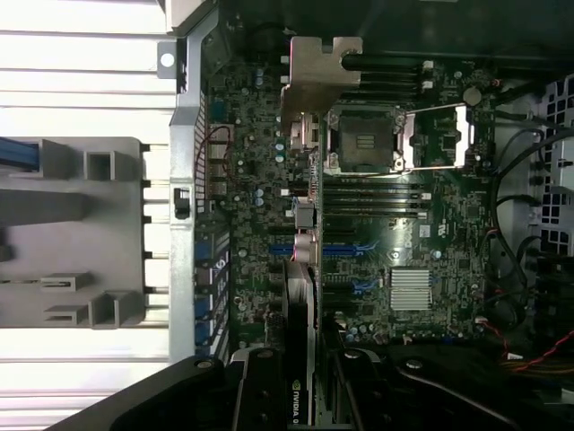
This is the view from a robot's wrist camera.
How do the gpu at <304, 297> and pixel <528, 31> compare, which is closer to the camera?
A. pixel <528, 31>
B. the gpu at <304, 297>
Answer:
B
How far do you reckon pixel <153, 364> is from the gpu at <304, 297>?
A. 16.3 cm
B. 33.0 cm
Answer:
B
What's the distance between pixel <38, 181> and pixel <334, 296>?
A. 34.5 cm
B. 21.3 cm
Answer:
A
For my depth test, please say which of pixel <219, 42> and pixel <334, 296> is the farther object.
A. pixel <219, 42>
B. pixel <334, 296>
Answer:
B
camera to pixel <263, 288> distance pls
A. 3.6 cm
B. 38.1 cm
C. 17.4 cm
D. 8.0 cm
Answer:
B
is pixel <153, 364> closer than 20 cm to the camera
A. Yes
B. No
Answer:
B
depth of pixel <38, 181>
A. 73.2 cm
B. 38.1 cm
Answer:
B
